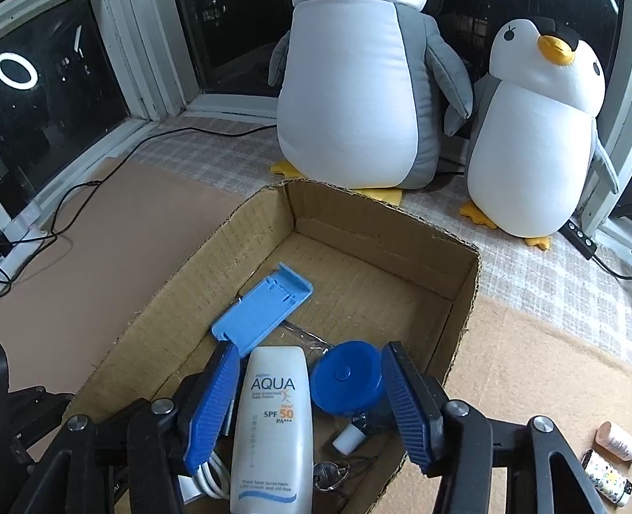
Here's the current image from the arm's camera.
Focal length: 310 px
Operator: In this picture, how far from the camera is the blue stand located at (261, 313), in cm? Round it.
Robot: 22 cm
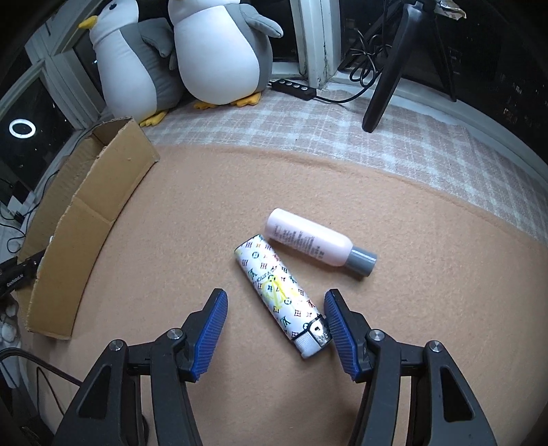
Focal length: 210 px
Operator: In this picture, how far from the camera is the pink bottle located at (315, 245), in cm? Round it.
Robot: 12 cm
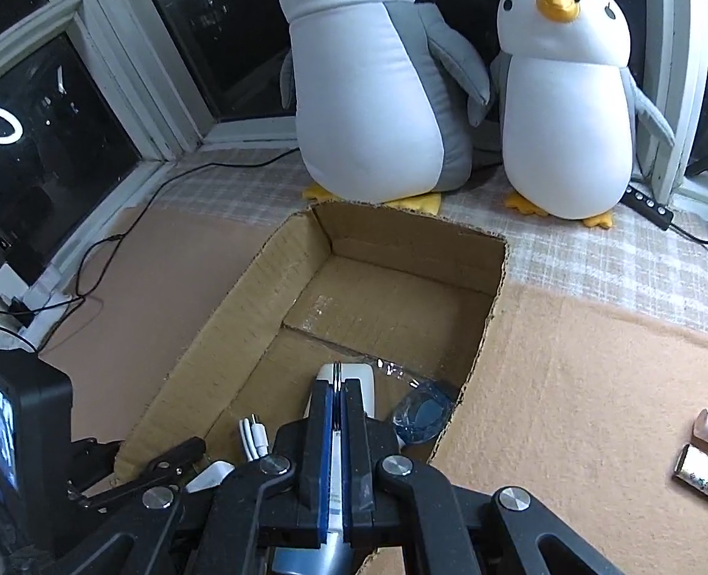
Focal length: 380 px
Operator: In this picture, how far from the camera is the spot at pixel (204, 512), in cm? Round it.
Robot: 7 cm
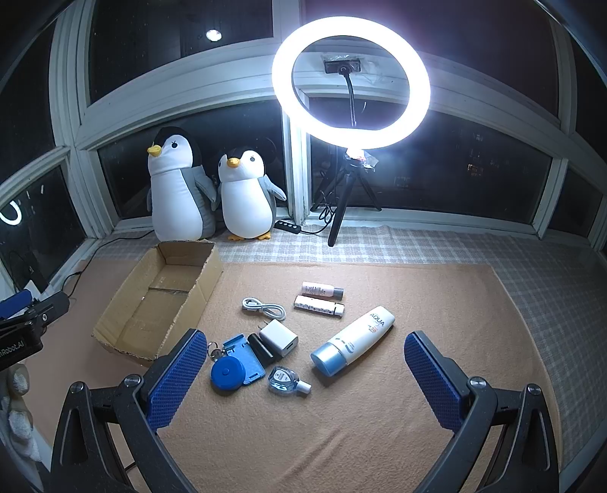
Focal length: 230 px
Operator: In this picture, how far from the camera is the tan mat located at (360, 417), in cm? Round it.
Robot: 24 cm
